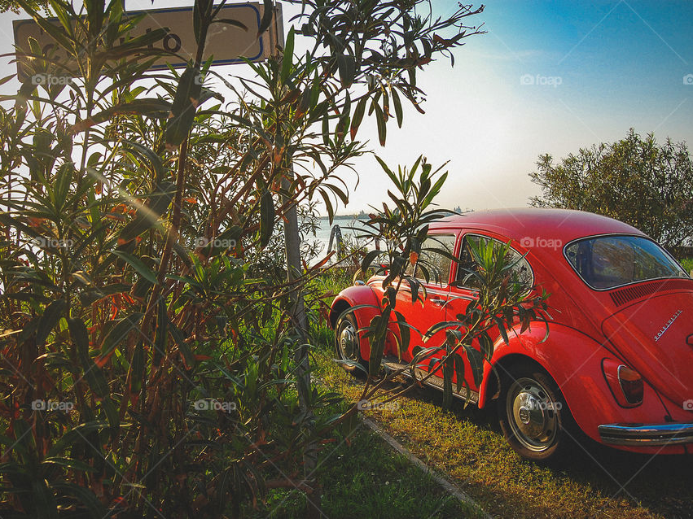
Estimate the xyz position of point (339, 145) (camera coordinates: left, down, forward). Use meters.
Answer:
(0.03, -0.50, 2.05)

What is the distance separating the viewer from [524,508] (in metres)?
2.89

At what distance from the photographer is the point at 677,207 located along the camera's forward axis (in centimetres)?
755

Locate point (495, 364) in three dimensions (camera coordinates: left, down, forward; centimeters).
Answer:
(-115, 80, 357)

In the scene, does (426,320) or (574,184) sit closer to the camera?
(426,320)

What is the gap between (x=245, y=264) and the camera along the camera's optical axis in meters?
1.87

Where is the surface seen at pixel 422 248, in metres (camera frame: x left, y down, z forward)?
(-0.34, -0.05, 2.08)

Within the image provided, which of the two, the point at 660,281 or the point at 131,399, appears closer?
the point at 131,399

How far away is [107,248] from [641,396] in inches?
123

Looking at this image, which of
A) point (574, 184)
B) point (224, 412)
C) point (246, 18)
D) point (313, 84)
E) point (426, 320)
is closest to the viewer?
point (313, 84)

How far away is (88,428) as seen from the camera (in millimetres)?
1461

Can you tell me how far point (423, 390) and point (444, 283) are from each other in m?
1.21

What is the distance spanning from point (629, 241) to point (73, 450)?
404cm

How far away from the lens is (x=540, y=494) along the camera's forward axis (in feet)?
9.97

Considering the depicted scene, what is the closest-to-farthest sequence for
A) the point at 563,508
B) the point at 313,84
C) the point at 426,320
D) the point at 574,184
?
the point at 313,84
the point at 563,508
the point at 426,320
the point at 574,184

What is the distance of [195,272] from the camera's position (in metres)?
1.70

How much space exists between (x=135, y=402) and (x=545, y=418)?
8.88 feet

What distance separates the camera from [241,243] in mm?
2180

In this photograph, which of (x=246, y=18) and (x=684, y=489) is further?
(x=684, y=489)

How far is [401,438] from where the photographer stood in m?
3.85

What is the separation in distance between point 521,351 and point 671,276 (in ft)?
4.80

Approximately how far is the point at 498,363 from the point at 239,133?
101 inches

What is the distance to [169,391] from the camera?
184 cm
